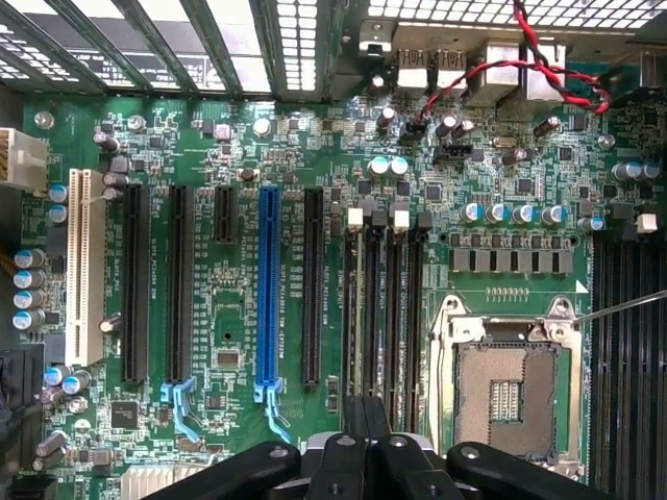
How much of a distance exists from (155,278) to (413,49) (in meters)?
0.16

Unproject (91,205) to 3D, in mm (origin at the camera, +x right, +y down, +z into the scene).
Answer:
(-106, -22, 179)

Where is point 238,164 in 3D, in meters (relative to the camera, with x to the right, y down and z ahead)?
(-0.045, -0.044, 0.197)

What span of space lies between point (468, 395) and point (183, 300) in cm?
14.4

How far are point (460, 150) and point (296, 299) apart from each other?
4.17 inches

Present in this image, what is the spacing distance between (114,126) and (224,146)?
2.09 inches

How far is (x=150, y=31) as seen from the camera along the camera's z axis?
0.460 feet

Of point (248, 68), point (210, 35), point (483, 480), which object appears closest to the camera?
point (483, 480)

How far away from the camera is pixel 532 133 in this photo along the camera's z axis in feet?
0.67

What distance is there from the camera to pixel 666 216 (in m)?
0.21

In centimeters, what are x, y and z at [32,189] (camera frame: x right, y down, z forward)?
(-13.5, -3.0, 18.2)

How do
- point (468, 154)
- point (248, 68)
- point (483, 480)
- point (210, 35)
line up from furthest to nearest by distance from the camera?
point (468, 154) → point (248, 68) → point (210, 35) → point (483, 480)

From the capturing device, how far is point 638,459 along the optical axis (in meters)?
0.20

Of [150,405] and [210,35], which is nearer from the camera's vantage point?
[210,35]

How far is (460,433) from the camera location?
0.20 m

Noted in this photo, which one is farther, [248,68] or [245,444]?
[245,444]

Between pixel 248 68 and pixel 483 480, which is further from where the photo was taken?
pixel 248 68

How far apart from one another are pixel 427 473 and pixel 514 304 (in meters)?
0.13

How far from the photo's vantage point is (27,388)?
0.593 feet

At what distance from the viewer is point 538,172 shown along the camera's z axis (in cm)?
20.5

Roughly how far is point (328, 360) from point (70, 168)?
6.03 inches

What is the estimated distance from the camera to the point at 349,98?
0.657ft

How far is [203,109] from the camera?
196mm
